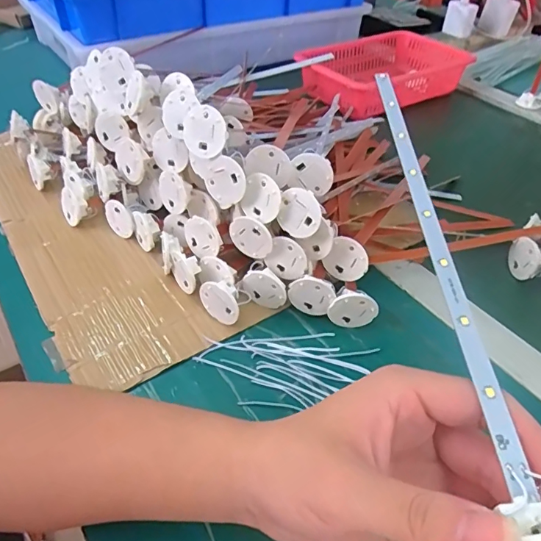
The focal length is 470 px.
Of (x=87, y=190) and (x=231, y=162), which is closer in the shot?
(x=231, y=162)

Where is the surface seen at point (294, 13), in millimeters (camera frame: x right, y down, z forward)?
(40, -433, 794)

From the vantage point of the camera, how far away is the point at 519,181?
2.340 feet

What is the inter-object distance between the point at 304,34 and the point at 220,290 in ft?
2.068

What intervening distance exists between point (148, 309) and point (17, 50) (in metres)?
0.732

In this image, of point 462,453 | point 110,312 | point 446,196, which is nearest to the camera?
point 462,453

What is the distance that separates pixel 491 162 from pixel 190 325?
560 millimetres

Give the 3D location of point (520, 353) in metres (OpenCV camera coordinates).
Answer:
(0.199, 0.066, 0.374)

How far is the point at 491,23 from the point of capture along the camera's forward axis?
2.776ft

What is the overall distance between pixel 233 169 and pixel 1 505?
25.4cm

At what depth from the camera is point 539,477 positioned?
0.530ft

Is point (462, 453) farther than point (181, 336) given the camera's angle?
No

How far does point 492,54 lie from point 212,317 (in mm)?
748

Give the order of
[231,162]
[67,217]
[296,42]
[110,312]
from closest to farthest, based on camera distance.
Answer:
1. [231,162]
2. [110,312]
3. [67,217]
4. [296,42]

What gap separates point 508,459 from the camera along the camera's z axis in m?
0.167

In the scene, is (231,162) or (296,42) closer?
(231,162)

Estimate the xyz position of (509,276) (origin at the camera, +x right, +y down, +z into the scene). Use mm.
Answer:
(225, 6, 445)

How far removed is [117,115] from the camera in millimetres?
439

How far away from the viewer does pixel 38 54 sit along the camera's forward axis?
34.50 inches

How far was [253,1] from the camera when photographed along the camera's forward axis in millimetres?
741

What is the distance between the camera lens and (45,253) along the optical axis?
0.451m

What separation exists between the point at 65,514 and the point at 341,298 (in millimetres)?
226

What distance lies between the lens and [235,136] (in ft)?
1.344
